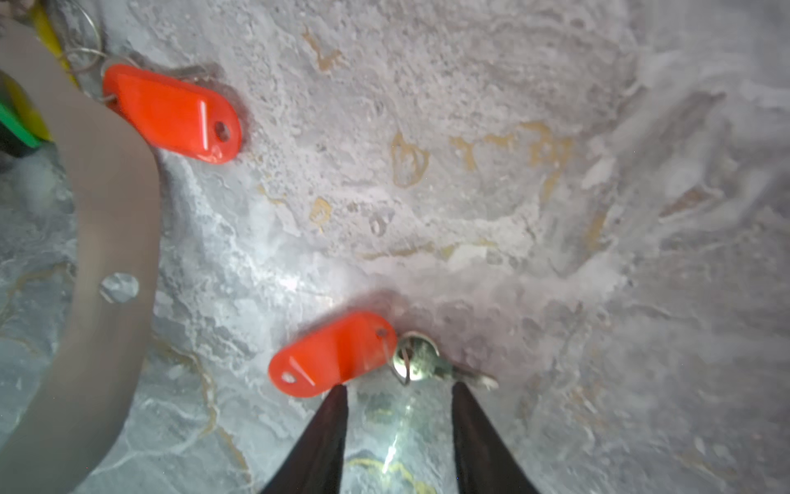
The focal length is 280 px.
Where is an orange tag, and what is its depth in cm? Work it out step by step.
Position in the image: (182, 117)
Opposite edges: (104, 93), (241, 135)
Size in pixels = √((241 - 104)² + (135 - 93)²) = 143 px
True size ≈ 4.6 cm
Distance from the camera = focal length · true size / size in pixels = 280 · 4.6 / 143 = 9.0 cm
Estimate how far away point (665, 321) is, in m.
0.093
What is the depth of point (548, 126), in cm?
8.8
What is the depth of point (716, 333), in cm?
9.2
